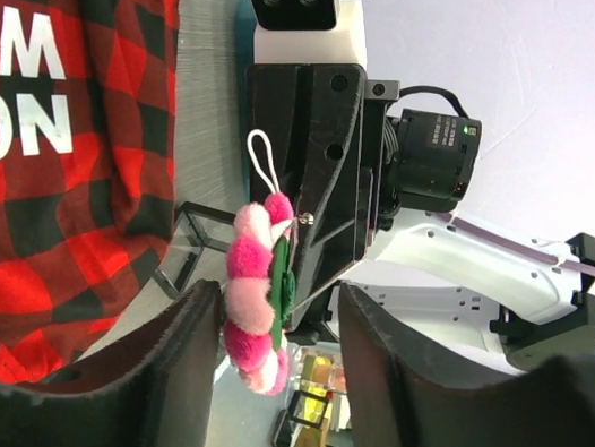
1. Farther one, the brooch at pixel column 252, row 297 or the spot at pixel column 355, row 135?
The spot at pixel column 355, row 135
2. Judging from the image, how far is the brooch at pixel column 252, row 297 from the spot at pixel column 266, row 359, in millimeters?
23 millimeters
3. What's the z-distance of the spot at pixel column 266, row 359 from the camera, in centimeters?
14.2 centimeters
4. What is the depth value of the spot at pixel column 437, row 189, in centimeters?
30.3 centimeters
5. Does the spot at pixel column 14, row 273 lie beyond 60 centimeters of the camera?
No
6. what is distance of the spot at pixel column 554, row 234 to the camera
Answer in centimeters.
77.5 centimeters
